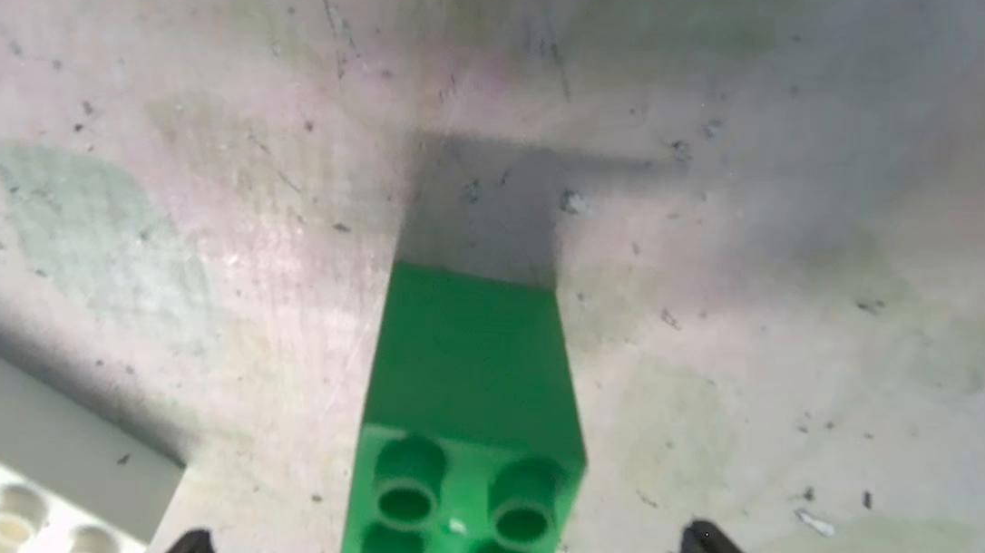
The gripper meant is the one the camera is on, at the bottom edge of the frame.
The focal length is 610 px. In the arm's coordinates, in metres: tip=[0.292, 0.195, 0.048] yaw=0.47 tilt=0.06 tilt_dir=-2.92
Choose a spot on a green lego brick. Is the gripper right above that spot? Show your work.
Green lego brick: pixel (470, 460)
Spot straight below the gripper: (438, 550)
Gap right in the picture ≈ 0.004 m
Gap up in the picture ≈ 0.021 m
Picture right, in the arm's axes = (cos(yaw), sin(yaw)) = (cos(0.47), sin(0.47)) = (0.892, 0.453)
Picture up, in the arm's axes = (-sin(yaw), cos(yaw)) = (-0.453, 0.892)
Move = gap right × picture right + gap up × picture up = 0.004 × (0.892, 0.453) + 0.021 × (-0.453, 0.892) = (-0.006, 0.021) m
Target = tip + move = (0.292, 0.195) + (-0.006, 0.021) = (0.286, 0.216) m
Length of the move = √((-0.006)² + 0.021²) = 0.022 m
Lined up (within 0.02 m)? 0.022 ≥ 0.02, so no
